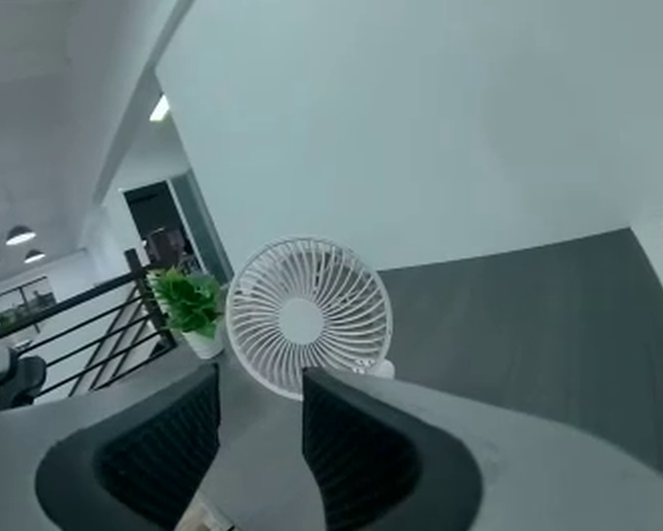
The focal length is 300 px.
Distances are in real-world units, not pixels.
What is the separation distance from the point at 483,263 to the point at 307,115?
2.310 feet

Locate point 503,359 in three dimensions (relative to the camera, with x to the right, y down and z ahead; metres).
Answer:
(0.268, 0.147, 0.460)

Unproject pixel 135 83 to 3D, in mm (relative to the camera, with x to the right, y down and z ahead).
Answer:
(-1171, -1123, 1382)

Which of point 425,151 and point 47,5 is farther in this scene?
point 47,5

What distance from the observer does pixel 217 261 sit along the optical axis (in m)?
4.56

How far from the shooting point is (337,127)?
911 mm

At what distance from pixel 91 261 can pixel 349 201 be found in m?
5.27

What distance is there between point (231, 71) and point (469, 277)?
113.5cm

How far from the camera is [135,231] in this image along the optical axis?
3.89m

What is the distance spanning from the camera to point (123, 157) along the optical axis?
237.9 cm

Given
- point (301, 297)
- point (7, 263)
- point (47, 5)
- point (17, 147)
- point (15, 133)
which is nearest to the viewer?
point (301, 297)

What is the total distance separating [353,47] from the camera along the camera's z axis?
757 millimetres

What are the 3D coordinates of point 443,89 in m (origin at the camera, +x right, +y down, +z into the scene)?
(0.305, -0.431, 0.699)

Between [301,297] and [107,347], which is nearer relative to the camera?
[301,297]

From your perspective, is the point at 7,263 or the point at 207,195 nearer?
the point at 207,195

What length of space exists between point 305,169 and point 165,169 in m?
4.10

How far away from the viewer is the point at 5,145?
2.50 m

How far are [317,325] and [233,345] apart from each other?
3.44 inches

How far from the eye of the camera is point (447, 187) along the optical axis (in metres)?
0.82

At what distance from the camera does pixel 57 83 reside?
224.0 cm

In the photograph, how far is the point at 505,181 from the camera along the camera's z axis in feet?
2.38

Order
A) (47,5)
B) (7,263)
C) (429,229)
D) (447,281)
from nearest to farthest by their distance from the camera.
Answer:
(447,281) < (429,229) < (47,5) < (7,263)

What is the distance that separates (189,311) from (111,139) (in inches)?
86.25
